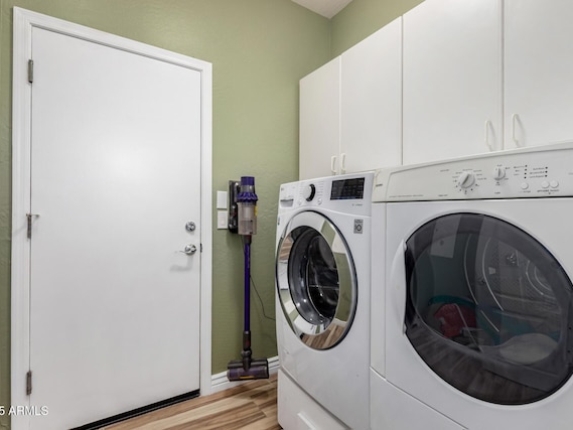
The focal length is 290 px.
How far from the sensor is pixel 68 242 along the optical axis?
1537 mm

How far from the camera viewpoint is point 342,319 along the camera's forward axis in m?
1.14

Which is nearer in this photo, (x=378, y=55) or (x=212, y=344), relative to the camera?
(x=378, y=55)

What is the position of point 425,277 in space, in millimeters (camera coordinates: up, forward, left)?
(-193, 884, -432)

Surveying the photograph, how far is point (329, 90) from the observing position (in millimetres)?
1820

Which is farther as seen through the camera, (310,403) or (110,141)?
(110,141)

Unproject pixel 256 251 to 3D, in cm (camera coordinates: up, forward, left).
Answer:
(-26, 210, 21)

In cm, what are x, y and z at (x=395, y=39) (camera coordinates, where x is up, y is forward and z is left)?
(85, 138, -53)

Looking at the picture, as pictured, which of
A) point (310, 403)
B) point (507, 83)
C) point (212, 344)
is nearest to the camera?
point (507, 83)

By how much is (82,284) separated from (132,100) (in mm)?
1032

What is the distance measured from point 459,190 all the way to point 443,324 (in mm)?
398

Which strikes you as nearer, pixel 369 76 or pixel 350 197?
pixel 350 197

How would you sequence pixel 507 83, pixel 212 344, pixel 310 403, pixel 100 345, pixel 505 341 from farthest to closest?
1. pixel 212 344
2. pixel 100 345
3. pixel 310 403
4. pixel 507 83
5. pixel 505 341

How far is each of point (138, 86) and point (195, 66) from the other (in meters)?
0.37

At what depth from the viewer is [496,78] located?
1.02m

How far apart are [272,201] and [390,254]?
130cm

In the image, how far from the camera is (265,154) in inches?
83.7

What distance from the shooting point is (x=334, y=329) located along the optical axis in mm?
1178

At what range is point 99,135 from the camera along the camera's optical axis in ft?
5.24

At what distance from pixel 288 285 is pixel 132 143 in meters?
1.18

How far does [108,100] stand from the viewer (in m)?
1.62

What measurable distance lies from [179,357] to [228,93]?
1.72m

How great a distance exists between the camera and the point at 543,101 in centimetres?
91
